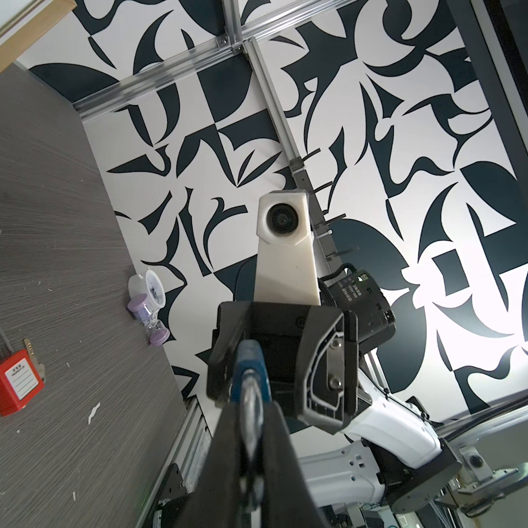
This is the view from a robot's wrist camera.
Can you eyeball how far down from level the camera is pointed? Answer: Approx. 1°.
